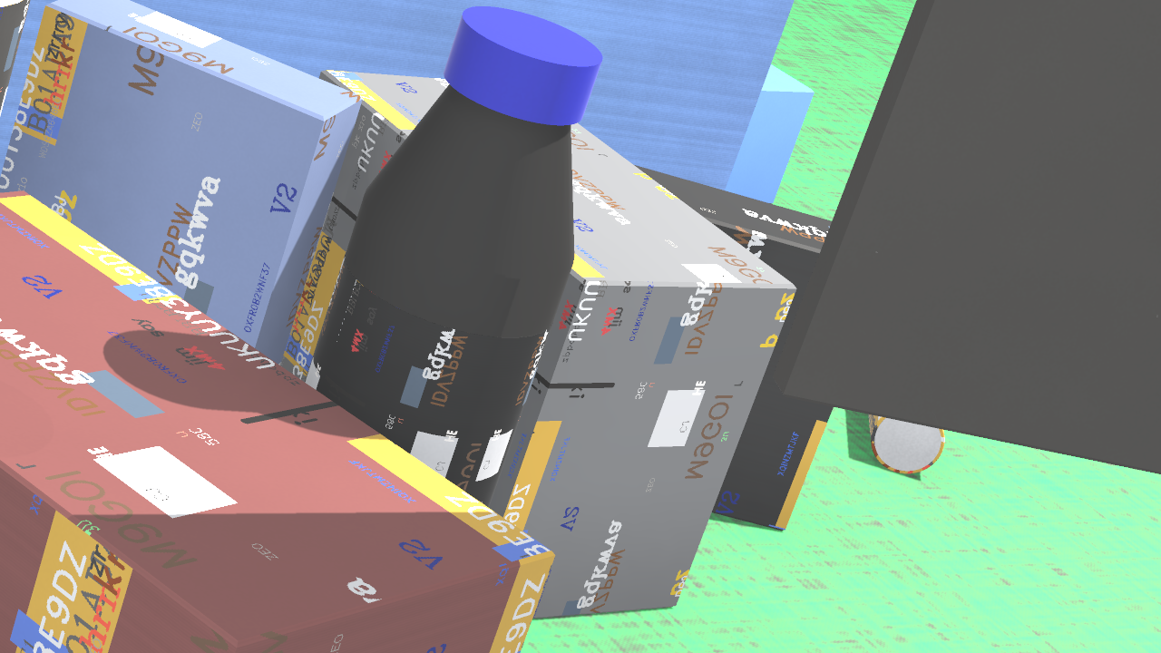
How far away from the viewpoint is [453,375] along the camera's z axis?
57.4 centimetres

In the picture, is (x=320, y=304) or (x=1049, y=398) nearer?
(x=1049, y=398)

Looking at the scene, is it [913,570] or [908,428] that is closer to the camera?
[913,570]

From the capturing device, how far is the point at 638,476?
648 mm

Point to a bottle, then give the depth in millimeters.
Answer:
[463,252], 564 millimeters

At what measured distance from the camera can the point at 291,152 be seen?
2.121 ft

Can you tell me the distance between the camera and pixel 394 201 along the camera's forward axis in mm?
570

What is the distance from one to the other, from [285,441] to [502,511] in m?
0.084

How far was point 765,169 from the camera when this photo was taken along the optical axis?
98.0cm

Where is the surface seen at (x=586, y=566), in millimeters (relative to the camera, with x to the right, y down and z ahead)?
(1, 56, 653)

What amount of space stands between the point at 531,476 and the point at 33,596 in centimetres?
14.8

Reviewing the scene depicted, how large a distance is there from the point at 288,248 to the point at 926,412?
0.162 metres

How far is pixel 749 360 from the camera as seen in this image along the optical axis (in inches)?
25.65

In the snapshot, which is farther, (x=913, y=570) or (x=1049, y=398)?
(x=913, y=570)

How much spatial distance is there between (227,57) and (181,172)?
0.029m

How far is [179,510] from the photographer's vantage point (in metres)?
0.516

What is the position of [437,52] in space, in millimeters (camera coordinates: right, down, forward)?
(-40, -76, 779)

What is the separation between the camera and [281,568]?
509 millimetres
